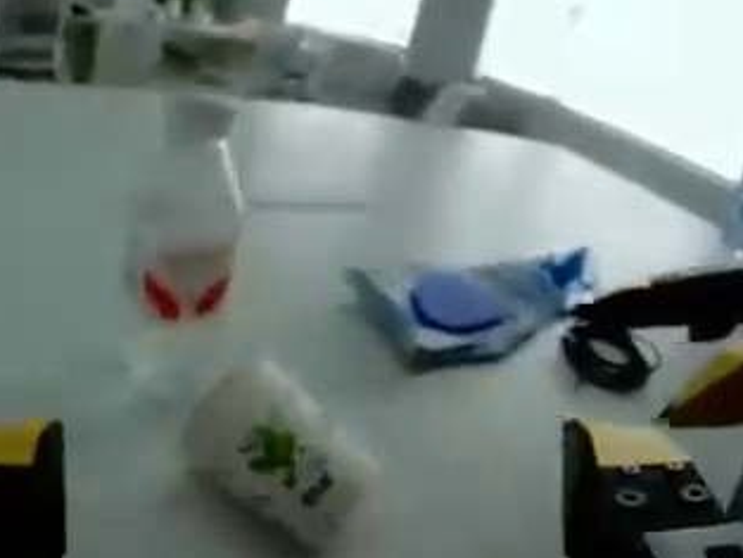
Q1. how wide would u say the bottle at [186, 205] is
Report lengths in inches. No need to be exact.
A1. I'd estimate 2 in.

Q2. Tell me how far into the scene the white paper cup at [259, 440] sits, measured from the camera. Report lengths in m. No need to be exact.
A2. It's roughly 0.20 m from the lens.

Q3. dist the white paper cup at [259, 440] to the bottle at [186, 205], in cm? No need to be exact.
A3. 11 cm or so.

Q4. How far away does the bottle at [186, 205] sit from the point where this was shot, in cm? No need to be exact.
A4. Estimated at 24 cm.

